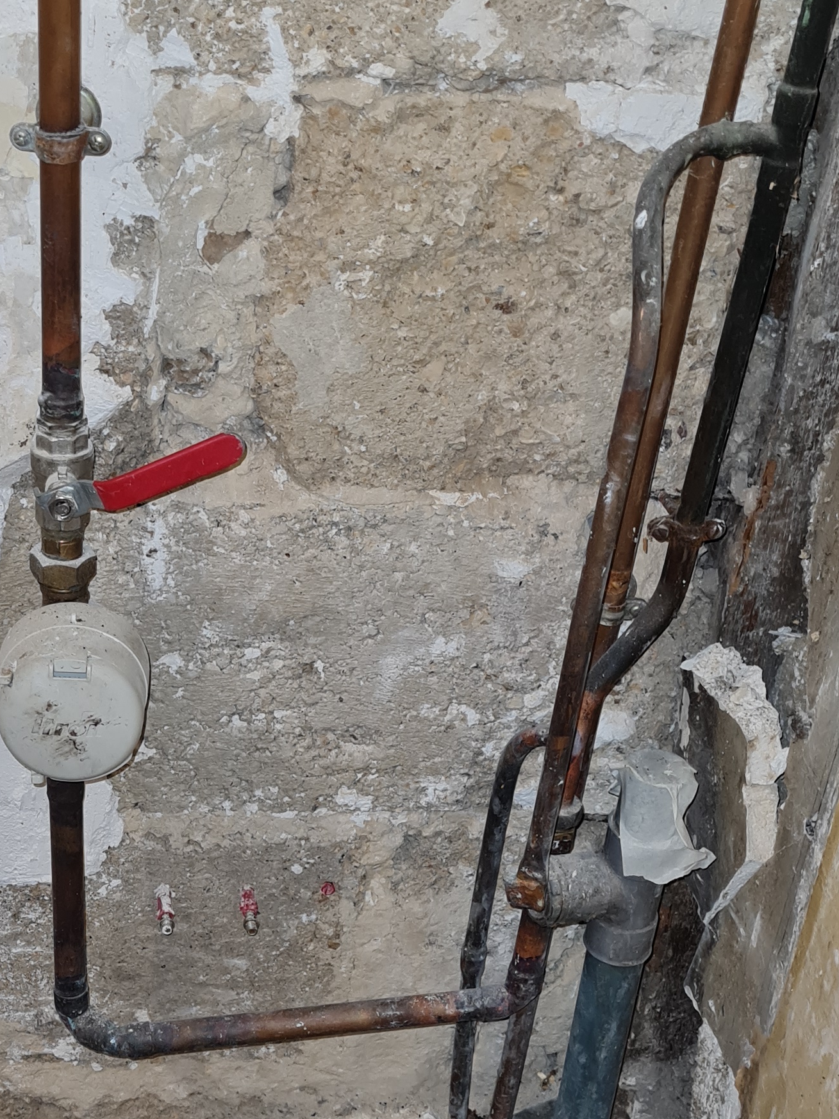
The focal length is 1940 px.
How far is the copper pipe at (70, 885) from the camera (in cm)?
133.3
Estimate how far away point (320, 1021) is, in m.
1.395
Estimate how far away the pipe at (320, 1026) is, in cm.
140.9
